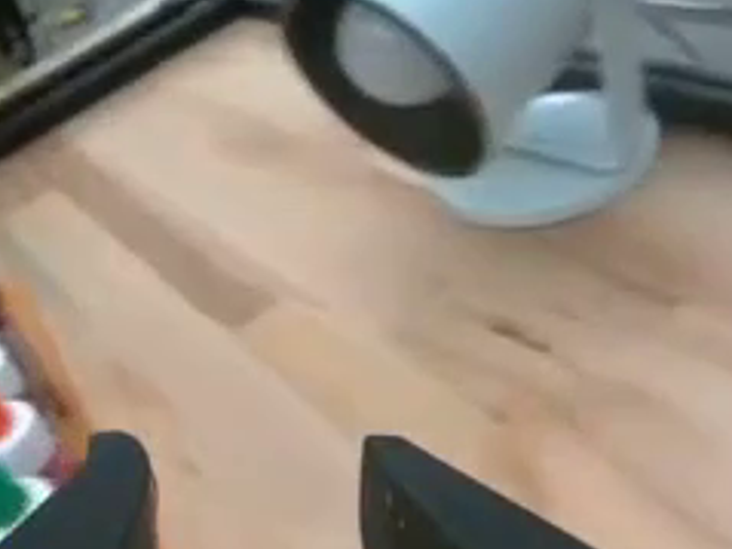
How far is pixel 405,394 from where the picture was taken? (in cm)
41 centimetres.
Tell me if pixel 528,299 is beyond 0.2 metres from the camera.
Yep.
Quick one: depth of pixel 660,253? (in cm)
44 centimetres.
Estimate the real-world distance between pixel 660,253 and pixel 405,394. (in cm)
12 centimetres.
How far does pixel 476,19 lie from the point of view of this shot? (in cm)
39 centimetres.
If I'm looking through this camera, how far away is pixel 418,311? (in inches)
18 inches.
